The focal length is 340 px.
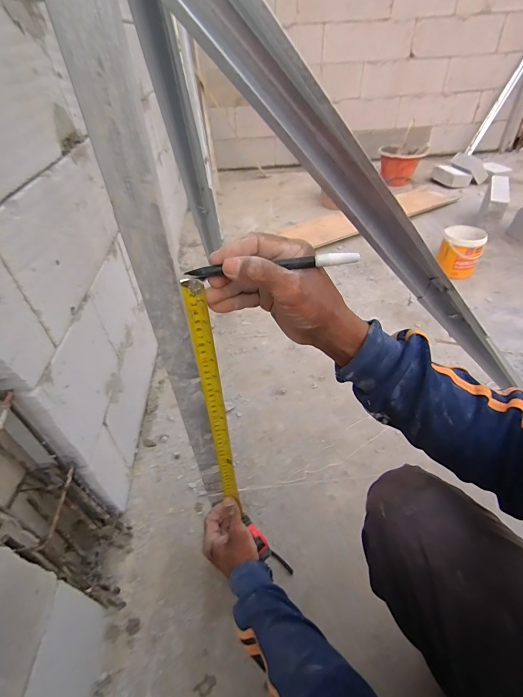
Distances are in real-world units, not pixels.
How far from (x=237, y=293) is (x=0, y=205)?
0.359 metres

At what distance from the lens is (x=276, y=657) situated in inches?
15.25

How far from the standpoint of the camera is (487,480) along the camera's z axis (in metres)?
0.333

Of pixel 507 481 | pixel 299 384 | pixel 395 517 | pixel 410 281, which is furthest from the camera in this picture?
pixel 299 384

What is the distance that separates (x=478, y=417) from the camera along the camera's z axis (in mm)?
311

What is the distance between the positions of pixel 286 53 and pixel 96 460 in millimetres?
661

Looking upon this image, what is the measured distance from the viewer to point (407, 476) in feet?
1.288

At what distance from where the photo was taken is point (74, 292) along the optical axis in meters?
0.610

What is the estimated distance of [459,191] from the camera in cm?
239.1

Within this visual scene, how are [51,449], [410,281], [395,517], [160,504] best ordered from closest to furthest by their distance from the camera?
[395,517]
[410,281]
[51,449]
[160,504]

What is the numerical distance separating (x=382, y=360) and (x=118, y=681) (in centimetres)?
68.4

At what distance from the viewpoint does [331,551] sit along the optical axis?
69.3 cm

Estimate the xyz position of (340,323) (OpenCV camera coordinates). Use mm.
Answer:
(70, -22, 299)

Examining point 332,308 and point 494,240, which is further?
point 494,240

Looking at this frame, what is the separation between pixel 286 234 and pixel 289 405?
1102 millimetres

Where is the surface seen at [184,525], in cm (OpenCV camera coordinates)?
(-16.7, 38.5, 73.8)

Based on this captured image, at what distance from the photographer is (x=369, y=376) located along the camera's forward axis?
0.323m

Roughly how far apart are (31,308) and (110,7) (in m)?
0.405

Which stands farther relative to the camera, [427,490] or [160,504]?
[160,504]

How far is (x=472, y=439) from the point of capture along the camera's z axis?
31.2 centimetres

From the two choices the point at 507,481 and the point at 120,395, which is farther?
the point at 120,395

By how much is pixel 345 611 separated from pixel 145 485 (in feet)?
1.607

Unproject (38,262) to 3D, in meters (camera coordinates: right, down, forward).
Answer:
(-0.334, -0.129, 0.510)
